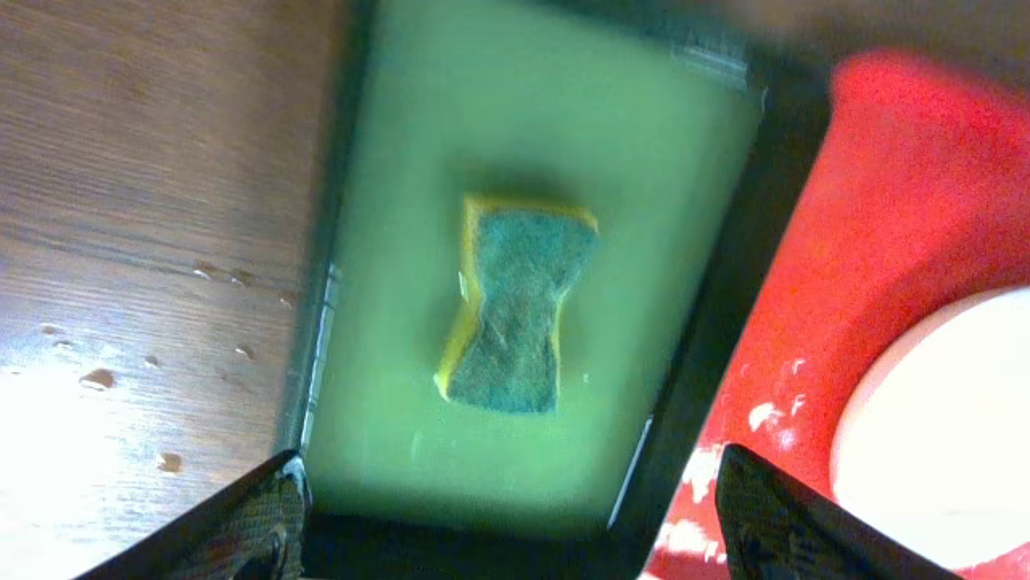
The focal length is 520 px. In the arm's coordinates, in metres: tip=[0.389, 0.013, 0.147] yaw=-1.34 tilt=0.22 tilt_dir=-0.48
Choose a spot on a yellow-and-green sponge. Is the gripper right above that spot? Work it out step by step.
Yellow-and-green sponge: pixel (515, 306)
Spot straight below the gripper: (469, 279)
Error right in the image: about 0.020 m
Error up in the image: about -0.011 m
Image right, in the arm's axes = (cos(yaw), sin(yaw)) = (cos(-1.34), sin(-1.34)) = (0.229, -0.973)
Image up, in the arm's axes = (-sin(yaw), cos(yaw)) = (0.973, 0.229)
Move = error right * image right + error up * image up = 0.020 * (0.229, -0.973) + (-0.011) * (0.973, 0.229) = (-0.006, -0.022) m
New position = tip + move = (0.389, 0.013) + (-0.006, -0.022) = (0.383, -0.009) m
Length of the move = sqrt((-0.006)^2 + (-0.022)^2) = 0.023 m
Lined up (within 0.02 m)? 0.023 >= 0.02, so no
